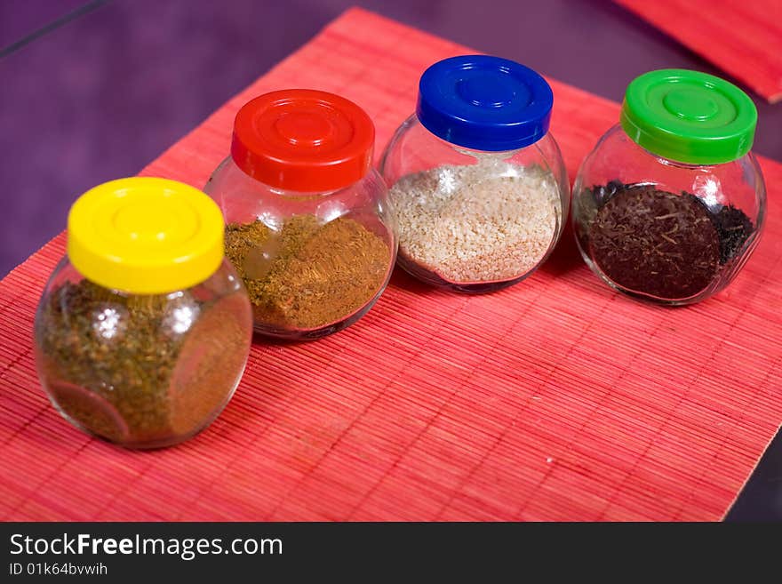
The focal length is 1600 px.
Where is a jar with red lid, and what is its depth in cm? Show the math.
Pixel: (306, 213)
Edges: (291, 91), (320, 336)
Size in pixels = sqrt((320 - 291)^2 + (336 - 91)^2) = 247 px
Real size ≈ 9.0 cm
Depth = focal length * real size / size in pixels = 1600 * 9.0 / 247 = 58.3 cm
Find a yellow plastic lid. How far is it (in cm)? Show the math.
Pixel: (146, 236)
Edges: (67, 232), (222, 237)
Size in pixels = sqrt((222 - 67)^2 + (237 - 232)^2) = 155 px
Real size ≈ 5.0 cm
Depth = focal length * real size / size in pixels = 1600 * 5.0 / 155 = 51.6 cm
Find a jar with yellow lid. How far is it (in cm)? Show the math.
Pixel: (144, 316)
Edges: (136, 447), (149, 178)
Size in pixels = sqrt((149 - 136)^2 + (447 - 178)^2) = 269 px
Real size ≈ 8.9 cm
Depth = focal length * real size / size in pixels = 1600 * 8.9 / 269 = 52.9 cm
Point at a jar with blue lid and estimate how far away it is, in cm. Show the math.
Pixel: (476, 176)
Edges: (471, 292), (483, 55)
Size in pixels = sqrt((483 - 471)^2 + (292 - 55)^2) = 237 px
Real size ≈ 9.2 cm
Depth = focal length * real size / size in pixels = 1600 * 9.2 / 237 = 62.1 cm
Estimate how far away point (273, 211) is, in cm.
58.2
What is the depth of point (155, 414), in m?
0.539
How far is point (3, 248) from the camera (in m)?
0.778
